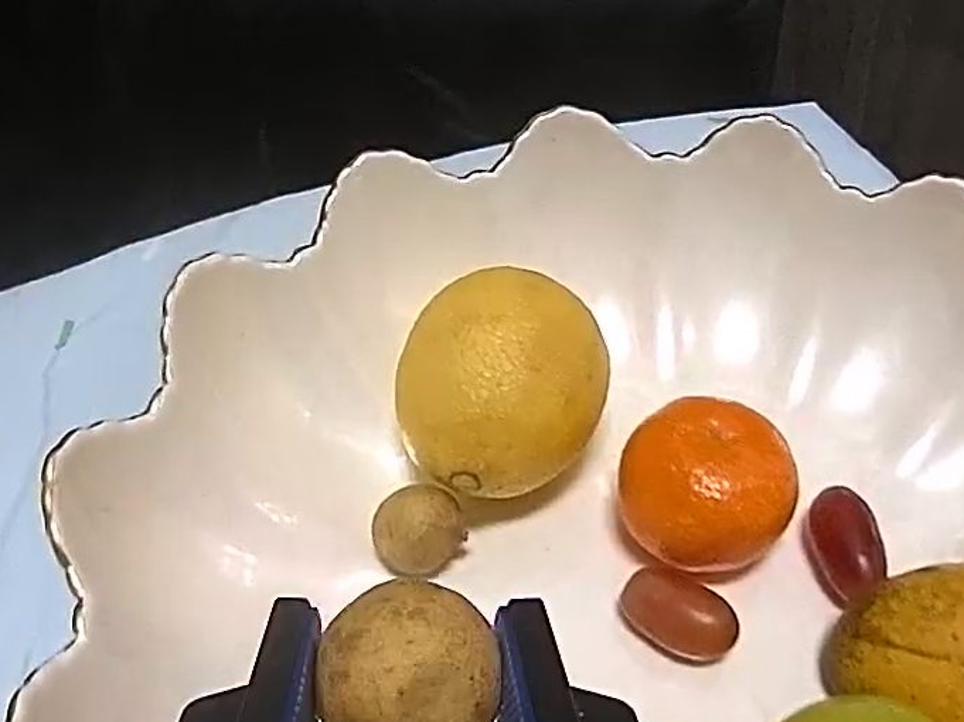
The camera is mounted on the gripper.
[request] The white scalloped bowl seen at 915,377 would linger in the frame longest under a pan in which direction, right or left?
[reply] Right.
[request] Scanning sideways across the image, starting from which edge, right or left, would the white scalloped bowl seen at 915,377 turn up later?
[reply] Left.
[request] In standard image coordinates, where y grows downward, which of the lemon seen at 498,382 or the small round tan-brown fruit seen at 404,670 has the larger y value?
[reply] The small round tan-brown fruit.
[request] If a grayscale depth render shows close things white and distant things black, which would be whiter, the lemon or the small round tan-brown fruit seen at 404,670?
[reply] The small round tan-brown fruit.
